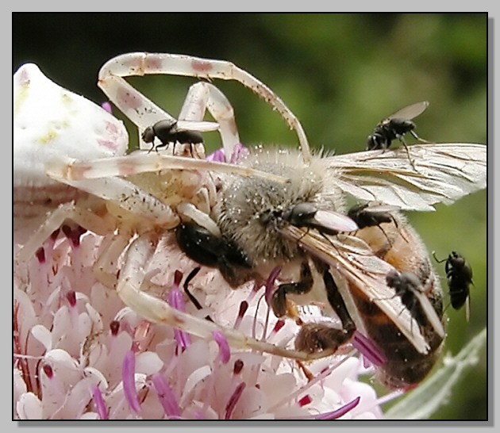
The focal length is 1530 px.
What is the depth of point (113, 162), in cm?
6.3
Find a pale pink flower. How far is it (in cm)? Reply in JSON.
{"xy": [153, 356], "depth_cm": 6.4}
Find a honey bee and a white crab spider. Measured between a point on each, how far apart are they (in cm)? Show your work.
Honey bee: at (340, 244), depth ≈ 6.0 cm
White crab spider: at (140, 186), depth ≈ 6.5 cm
Offset across the image ≈ 0.9 cm
Depth offset = 6.5 − 6.0 = 0.5 cm
Straight-line distance = √(offset across the image² + depth offset²) = √(0.9² + 0.5²) = 1.0 cm
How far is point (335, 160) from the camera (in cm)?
6.7
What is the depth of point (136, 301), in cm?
6.3
